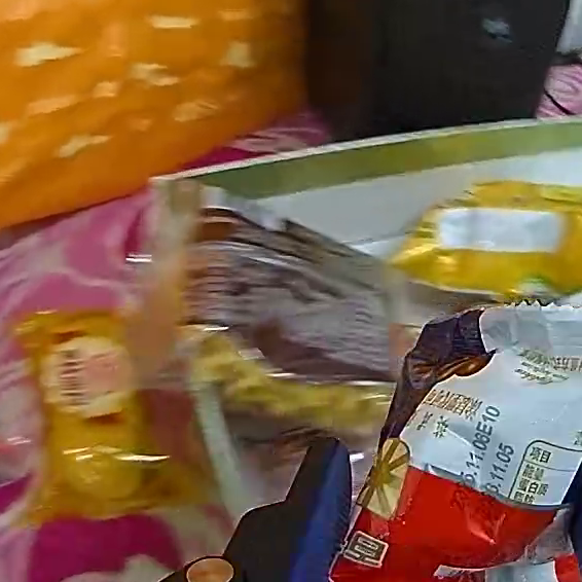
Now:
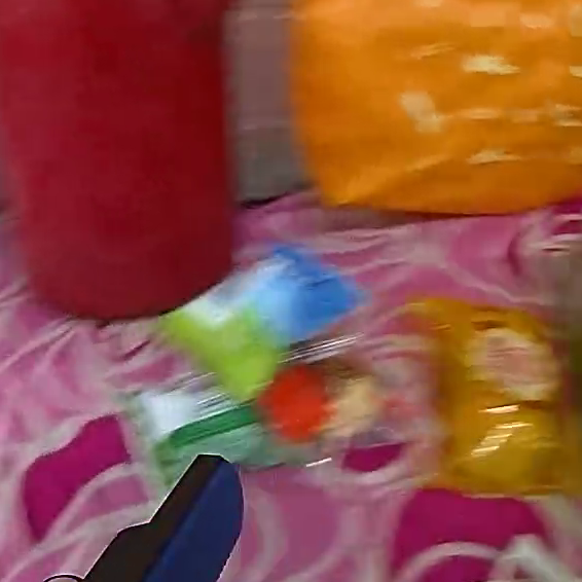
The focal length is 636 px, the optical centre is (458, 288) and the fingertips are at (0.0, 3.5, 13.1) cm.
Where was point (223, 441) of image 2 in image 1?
out of view
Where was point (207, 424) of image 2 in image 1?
out of view
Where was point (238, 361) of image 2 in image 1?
out of view
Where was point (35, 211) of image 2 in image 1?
out of view
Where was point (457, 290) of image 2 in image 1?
[71, 296]
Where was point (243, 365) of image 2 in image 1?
out of view
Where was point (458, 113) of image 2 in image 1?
[25, 113]
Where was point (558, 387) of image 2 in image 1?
[137, 390]
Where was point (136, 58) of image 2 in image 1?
out of view
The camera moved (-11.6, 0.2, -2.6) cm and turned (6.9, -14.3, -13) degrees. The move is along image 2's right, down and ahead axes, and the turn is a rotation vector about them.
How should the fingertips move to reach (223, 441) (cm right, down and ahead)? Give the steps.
Same point in image 1: out of view, so can't triangulate
Depth ≈ 22.7 cm
Right of the camera ≈ -9.0 cm
Down from the camera ≈ 5.9 cm
Offset = (right, down, depth) − fingertips = (-9.0, 5.9, 22.7) − (0.0, 3.5, 13.1) = (-9.0, 2.4, 9.6) cm
Between the fingers? no
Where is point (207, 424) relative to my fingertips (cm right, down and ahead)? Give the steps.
Same point in image 1: out of view, so can't triangulate
Depth ≈ 22.6 cm
Right of the camera ≈ -9.6 cm
Down from the camera ≈ 5.2 cm
Offset = (right, down, depth) − fingertips = (-9.6, 5.2, 22.6) − (0.0, 3.5, 13.1) = (-9.6, 1.7, 9.5) cm
Between the fingers? no
